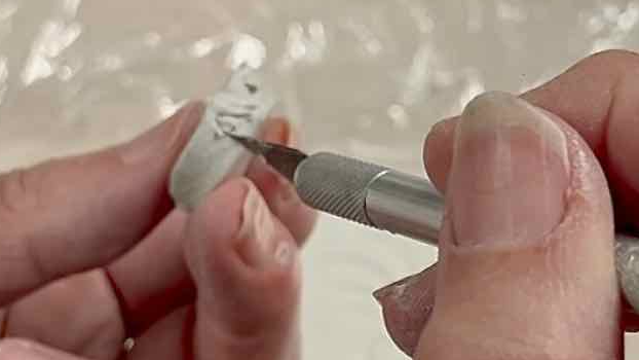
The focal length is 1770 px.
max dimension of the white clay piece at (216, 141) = 2.0 cm
